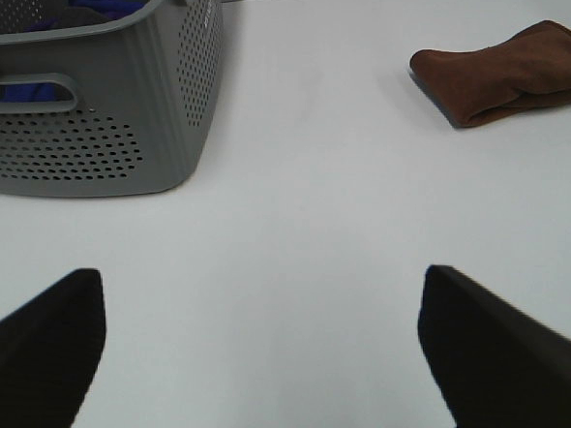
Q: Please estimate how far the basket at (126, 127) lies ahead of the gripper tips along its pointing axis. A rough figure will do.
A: 11 in.
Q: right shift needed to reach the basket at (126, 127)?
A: No.
